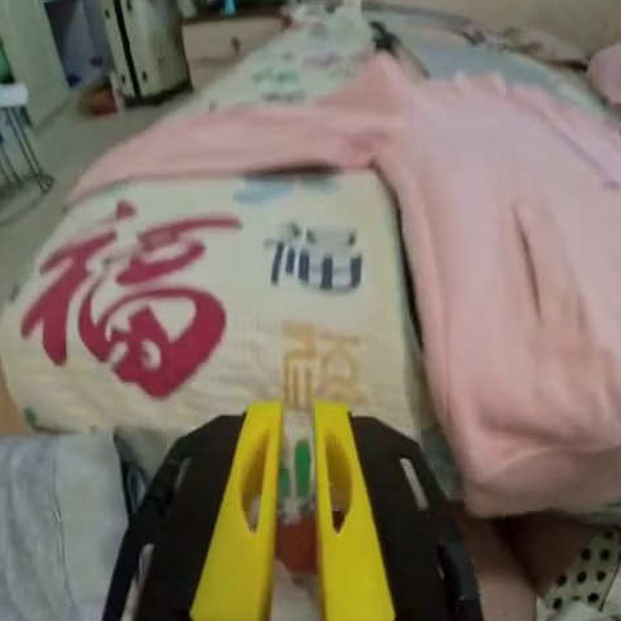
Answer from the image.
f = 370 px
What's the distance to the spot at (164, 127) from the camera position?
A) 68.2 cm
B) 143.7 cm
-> A
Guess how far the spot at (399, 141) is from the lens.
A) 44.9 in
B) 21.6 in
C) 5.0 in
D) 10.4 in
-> B
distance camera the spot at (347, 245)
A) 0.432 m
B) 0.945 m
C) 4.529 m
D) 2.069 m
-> A
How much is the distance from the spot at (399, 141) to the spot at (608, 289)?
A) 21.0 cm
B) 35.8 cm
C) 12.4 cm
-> B
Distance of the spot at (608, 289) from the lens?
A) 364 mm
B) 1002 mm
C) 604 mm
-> A
